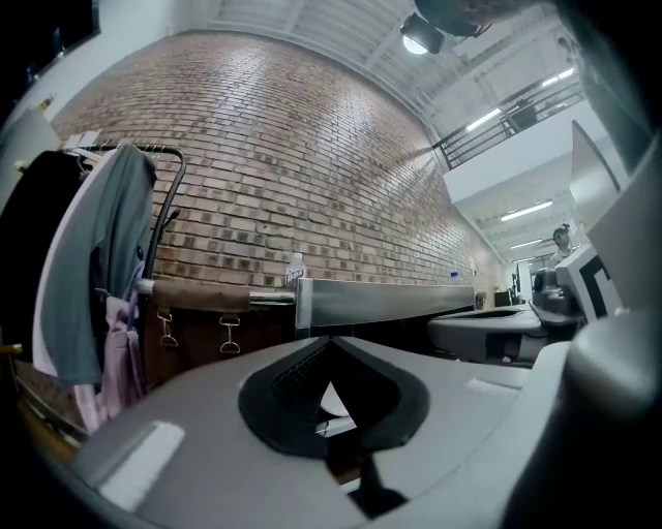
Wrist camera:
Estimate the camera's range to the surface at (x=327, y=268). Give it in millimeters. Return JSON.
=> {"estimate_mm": 798}
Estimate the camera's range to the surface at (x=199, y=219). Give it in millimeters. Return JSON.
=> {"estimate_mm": 542}
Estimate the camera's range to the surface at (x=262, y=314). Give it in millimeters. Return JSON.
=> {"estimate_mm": 239}
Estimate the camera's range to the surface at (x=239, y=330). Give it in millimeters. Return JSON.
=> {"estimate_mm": 212}
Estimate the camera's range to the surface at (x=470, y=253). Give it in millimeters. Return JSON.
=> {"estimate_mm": 2169}
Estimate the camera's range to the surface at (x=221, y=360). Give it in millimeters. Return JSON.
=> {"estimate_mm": 192}
